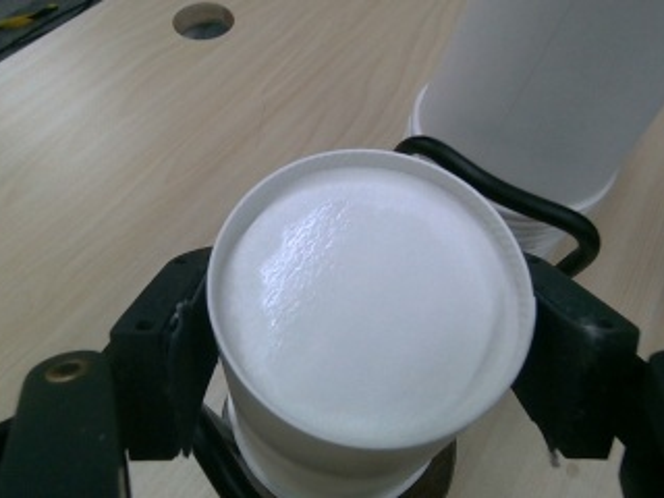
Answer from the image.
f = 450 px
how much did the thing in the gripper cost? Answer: i can't tell what it cost from a photo.
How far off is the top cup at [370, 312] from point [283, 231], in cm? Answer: approximately 2 centimetres
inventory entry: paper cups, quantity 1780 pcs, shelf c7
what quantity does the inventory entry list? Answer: it lists 1780 pcs.
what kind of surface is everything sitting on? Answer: it's all on a light tabletop with a wood grain look.
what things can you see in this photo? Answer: white cups, black gripper, black cable, table
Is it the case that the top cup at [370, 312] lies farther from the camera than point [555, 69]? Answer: no
